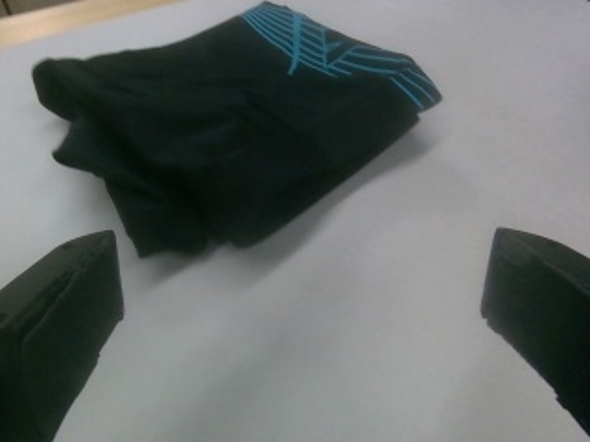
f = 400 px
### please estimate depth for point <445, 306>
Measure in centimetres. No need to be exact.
About 19 centimetres

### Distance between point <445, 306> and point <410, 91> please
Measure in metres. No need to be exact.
About 0.12 metres

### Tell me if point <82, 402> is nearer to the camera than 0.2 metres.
Yes

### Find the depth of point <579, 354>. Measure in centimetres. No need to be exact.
About 7 centimetres

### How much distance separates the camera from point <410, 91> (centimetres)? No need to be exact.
About 23 centimetres

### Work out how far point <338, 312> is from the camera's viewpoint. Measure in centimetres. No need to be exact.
About 18 centimetres

